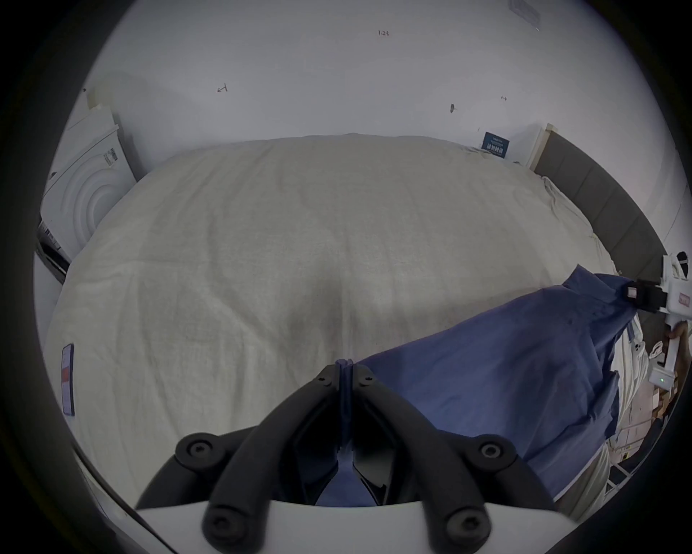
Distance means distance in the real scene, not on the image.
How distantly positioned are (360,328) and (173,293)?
0.915 ft

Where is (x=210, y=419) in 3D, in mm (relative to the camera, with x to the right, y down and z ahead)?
(-149, 155, 155)

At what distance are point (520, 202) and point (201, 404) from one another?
837 millimetres

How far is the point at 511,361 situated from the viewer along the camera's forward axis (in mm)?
187

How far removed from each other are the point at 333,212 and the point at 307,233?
67 millimetres

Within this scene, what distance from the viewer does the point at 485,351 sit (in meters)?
0.19

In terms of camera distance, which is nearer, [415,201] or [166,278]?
[166,278]

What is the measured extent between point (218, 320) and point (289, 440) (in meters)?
0.22

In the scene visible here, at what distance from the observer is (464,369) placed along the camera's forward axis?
0.596 ft

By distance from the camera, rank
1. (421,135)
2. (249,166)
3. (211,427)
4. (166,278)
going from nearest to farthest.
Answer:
1. (211,427)
2. (166,278)
3. (249,166)
4. (421,135)

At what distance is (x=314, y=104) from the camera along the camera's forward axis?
62.1cm

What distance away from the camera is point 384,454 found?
61 millimetres

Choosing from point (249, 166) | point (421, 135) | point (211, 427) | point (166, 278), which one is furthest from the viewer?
point (421, 135)

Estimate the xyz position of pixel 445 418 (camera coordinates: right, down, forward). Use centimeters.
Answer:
(10.2, 14.5, 16.2)

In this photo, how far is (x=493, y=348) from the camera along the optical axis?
0.627ft

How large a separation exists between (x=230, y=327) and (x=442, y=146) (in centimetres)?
90.0

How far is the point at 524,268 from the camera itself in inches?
11.74

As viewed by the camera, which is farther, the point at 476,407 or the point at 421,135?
the point at 421,135

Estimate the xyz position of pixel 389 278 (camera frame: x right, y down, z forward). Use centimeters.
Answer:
(5.6, 0.2, 26.9)

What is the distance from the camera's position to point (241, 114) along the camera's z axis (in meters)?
0.61

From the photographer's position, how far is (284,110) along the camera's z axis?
629 millimetres

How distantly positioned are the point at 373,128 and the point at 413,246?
2.356 feet

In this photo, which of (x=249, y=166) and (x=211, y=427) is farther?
(x=249, y=166)
